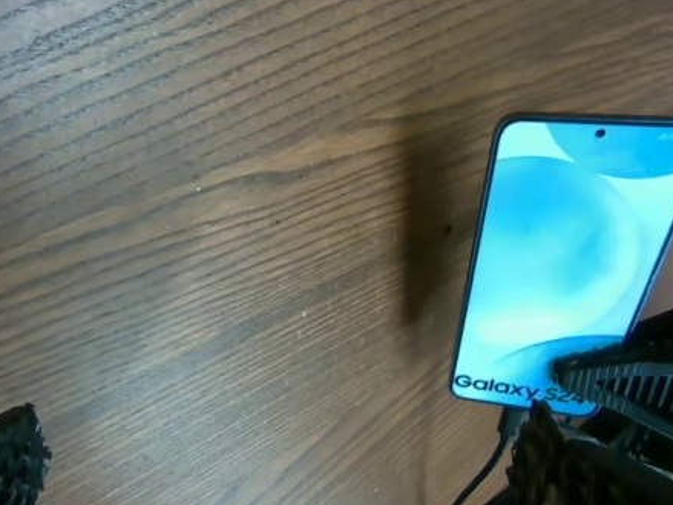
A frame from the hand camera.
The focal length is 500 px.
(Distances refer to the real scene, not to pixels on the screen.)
The distance of the spot at x=572, y=241 from the spot at x=480, y=422 is about 8.4 inches.
Of the pair the spot at x=308, y=476 and the spot at x=572, y=241, the one farther out is the spot at x=308, y=476.
Of the pair the spot at x=557, y=281 and the spot at x=647, y=175, the one farther out is the spot at x=557, y=281.
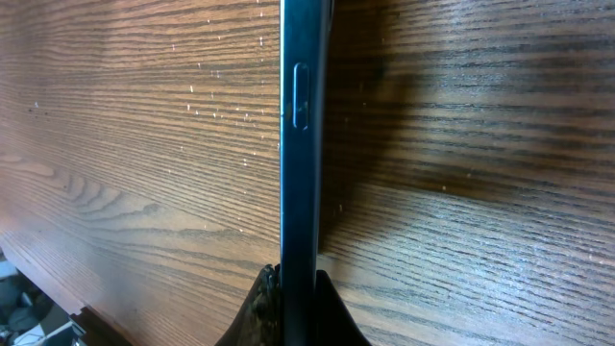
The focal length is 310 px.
The distance of the spot at x=241, y=66 from the spot at x=26, y=216 is about 19.5 inches.
Of the pair the spot at x=418, y=292 and the spot at x=197, y=126, the one farther out is the spot at x=197, y=126.
Of the pair the spot at x=70, y=255 and the spot at x=241, y=66, the one farther out is the spot at x=70, y=255.
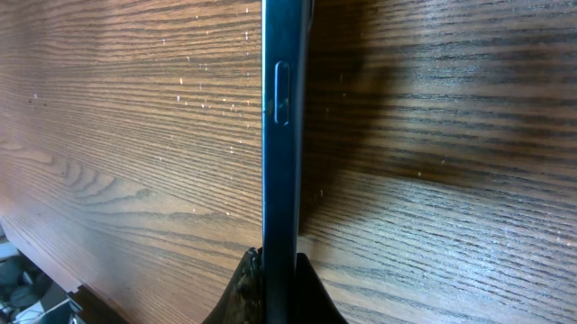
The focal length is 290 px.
The distance of the spot at x=540, y=265 from the spot at x=266, y=290 is about 3.6 inches.
Of the pair the spot at x=164, y=198 and the spot at x=186, y=97, the one farther out is the spot at x=164, y=198.
Of the pair the spot at x=367, y=209 and the spot at x=540, y=239, the one farther out is the spot at x=367, y=209.
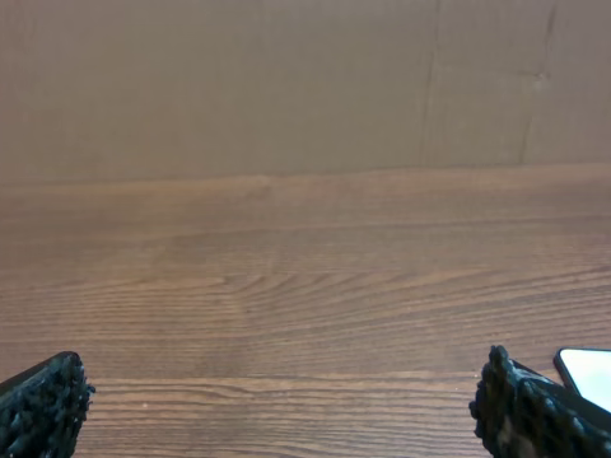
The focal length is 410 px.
The distance of the spot at x=311, y=173 from the spot at x=26, y=411 is about 22.1 inches.
Of the pair the spot at x=26, y=411 and the spot at x=233, y=199, the one farther out is the spot at x=233, y=199.
Of the pair the spot at x=311, y=173 and the spot at x=18, y=410, the one farther out is the spot at x=311, y=173.
